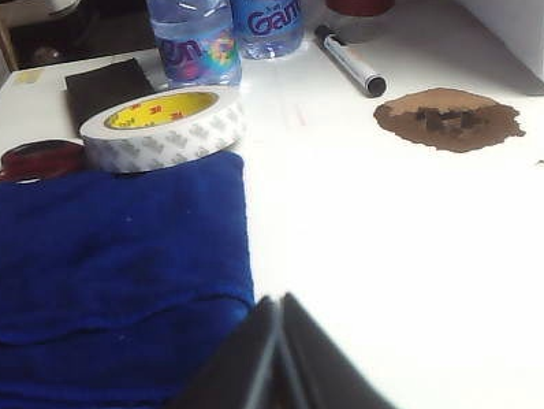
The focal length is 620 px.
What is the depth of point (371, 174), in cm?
40.9
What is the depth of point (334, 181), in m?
0.41
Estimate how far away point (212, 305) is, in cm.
31.3
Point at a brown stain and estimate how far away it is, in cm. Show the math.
Position in the image: (444, 118)
Edge pixels: (380, 105), (523, 134)
Apparent size = √((523 - 380)² + (134 - 105)²) = 146 px
Real size ≈ 10.9 cm
Distance from the camera = focal length × real size / apparent size = 620 × 10.9 / 146 = 46.3 cm
